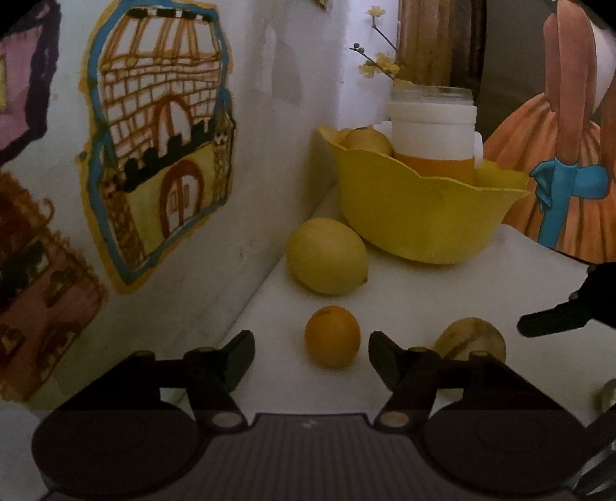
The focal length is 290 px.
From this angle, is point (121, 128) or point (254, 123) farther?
point (254, 123)

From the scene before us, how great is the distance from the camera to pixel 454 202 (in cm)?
18.2

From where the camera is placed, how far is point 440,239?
0.22 metres

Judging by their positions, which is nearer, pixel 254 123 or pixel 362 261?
pixel 254 123

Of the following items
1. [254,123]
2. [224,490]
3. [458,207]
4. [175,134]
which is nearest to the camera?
[224,490]

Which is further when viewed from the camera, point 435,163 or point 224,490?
point 435,163

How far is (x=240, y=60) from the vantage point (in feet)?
0.36

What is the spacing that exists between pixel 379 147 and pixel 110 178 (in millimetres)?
229

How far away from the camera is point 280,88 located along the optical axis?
0.539 feet

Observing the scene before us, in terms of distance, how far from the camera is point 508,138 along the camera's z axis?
44.8 cm

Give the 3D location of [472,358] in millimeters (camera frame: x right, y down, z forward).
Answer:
(61, 34, 91)

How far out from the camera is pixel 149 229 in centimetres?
8.6

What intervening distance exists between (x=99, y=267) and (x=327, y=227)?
0.15 metres

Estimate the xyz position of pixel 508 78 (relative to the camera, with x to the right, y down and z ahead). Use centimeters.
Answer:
(39.9, -38.3, 37.6)

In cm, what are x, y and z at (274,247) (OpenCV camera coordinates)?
(-2.8, -1.5, 22.3)

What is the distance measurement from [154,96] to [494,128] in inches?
24.43

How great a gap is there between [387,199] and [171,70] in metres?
0.17

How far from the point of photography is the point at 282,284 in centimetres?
21.9

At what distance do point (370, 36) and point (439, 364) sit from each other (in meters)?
0.36

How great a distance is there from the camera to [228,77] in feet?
0.35

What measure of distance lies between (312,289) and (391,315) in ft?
0.20

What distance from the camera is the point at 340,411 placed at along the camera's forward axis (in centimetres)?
14.0

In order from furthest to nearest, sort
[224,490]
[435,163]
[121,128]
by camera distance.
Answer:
[435,163], [121,128], [224,490]
